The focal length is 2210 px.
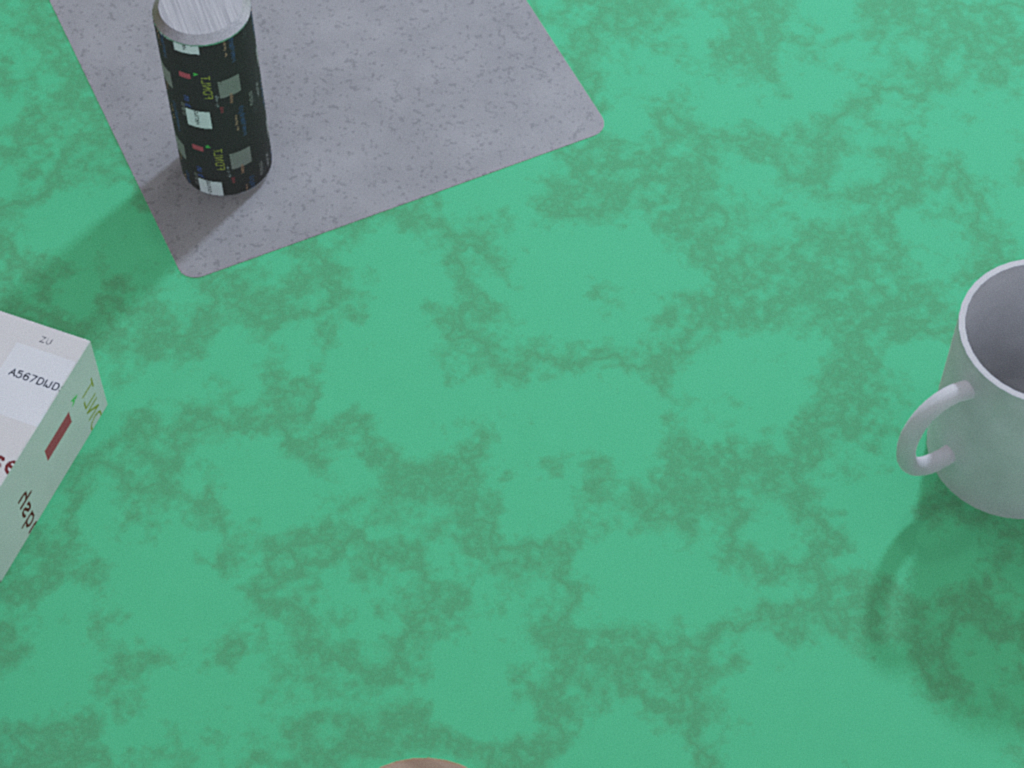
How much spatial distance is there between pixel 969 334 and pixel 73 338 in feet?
1.532

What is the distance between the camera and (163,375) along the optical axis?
121.2cm

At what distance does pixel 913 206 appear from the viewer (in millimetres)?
1278

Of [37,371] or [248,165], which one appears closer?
[37,371]

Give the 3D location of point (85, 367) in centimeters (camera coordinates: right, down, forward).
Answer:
(-22.3, -0.9, 115.6)

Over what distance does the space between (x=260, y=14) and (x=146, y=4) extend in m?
0.072

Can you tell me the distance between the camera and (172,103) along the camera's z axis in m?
1.229

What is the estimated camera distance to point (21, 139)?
1.309 m

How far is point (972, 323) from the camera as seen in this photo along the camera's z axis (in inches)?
45.04

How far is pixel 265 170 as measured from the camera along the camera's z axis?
1.282m

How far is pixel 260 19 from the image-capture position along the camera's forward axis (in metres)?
1.363

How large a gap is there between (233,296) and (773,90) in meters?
0.350

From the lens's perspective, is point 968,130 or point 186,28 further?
point 968,130

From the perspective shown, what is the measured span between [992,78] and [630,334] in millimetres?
294

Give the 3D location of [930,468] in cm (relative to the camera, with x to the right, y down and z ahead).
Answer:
(21.6, 4.4, 114.3)

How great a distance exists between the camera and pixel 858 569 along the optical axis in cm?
114.2
